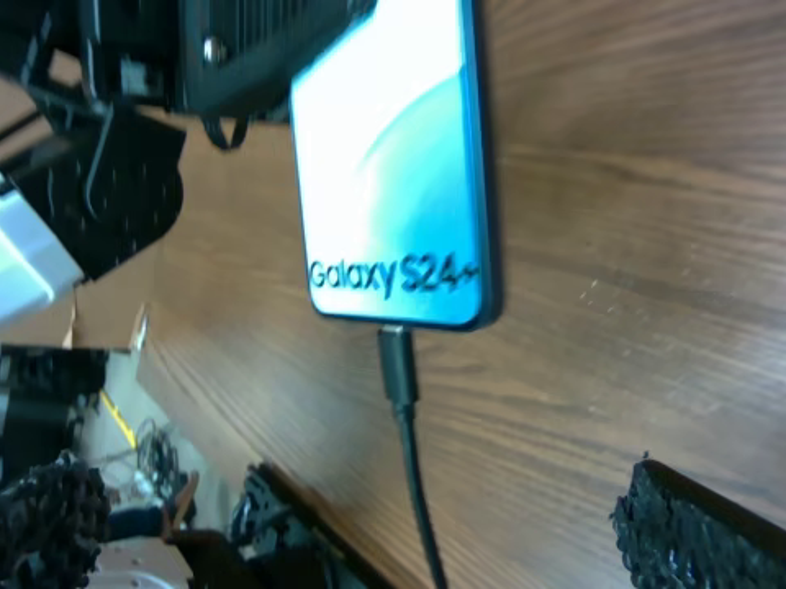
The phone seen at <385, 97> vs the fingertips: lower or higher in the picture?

Higher.

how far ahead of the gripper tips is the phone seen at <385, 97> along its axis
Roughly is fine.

Approx. 6 centimeters.

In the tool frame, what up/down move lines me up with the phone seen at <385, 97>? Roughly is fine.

Up 6 centimeters.

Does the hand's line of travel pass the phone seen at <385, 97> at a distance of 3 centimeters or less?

No

